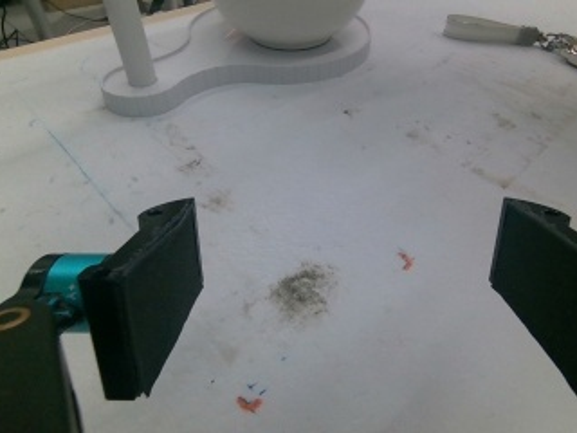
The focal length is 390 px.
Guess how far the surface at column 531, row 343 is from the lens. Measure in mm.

That's 162 mm.

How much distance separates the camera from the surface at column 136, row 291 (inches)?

Close to 2.9 in.

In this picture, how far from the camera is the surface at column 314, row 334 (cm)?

The camera is 16.7 cm from the surface at column 314, row 334.

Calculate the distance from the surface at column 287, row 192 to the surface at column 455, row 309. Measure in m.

It comes to 0.110 m.

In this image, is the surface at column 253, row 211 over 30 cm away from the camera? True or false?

False.

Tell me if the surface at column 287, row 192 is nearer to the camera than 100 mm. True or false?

False.

